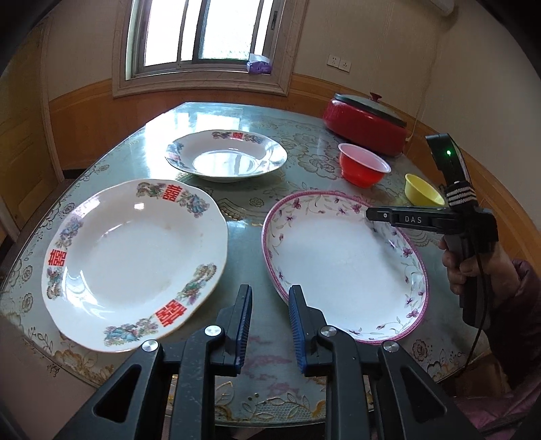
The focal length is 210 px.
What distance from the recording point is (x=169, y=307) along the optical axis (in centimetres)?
12.8

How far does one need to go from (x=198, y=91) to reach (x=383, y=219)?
1.501m

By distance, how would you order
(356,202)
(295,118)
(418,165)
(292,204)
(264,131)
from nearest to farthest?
(292,204), (356,202), (264,131), (295,118), (418,165)

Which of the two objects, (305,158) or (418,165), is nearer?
(305,158)

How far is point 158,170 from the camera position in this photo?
295 mm

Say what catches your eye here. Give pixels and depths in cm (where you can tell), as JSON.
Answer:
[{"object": "deeper white plate", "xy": [227, 157], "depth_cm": 34.7}, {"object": "pink-rimmed floral oval plate", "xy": [345, 260], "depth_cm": 21.9}, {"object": "red lidded cooker", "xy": [365, 123], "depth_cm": 53.7}, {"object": "yellow bowl", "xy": [423, 194]}, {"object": "glass-topped table", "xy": [250, 233]}, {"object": "red bowl", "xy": [364, 168], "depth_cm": 33.6}]

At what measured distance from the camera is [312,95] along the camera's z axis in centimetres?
120.0

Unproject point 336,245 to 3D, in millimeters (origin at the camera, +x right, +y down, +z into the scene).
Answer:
(78, 11, 232)

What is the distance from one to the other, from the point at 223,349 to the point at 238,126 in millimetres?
559

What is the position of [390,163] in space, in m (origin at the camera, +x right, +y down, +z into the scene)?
(0.378, -0.227, 0.540)

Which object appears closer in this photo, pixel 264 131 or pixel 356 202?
pixel 356 202

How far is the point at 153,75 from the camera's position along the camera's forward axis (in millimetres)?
1019

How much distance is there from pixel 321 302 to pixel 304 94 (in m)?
1.476

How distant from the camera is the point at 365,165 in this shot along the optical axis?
333mm

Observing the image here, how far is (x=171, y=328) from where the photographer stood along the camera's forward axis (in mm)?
110

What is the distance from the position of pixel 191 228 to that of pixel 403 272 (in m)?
0.243

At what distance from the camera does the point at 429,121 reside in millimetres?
1101

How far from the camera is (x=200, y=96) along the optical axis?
3.860 ft
